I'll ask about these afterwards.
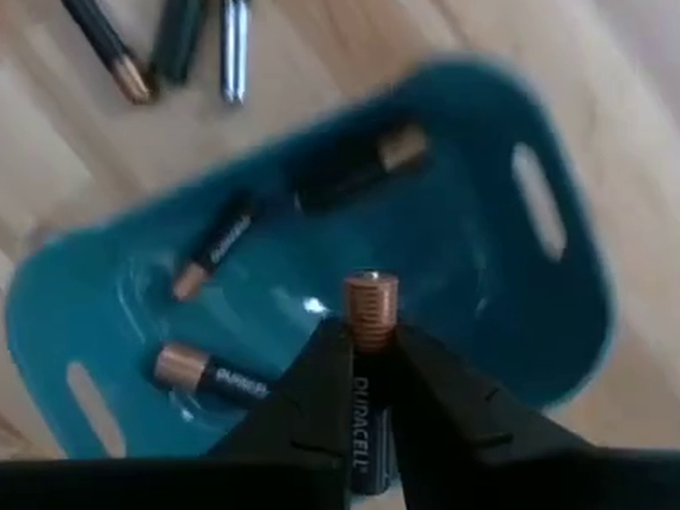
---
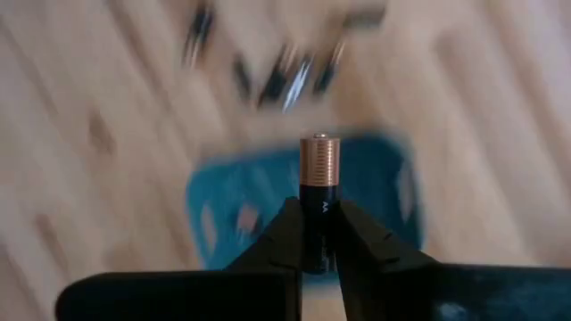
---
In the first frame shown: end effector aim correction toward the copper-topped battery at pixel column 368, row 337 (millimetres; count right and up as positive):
[-2, +7]
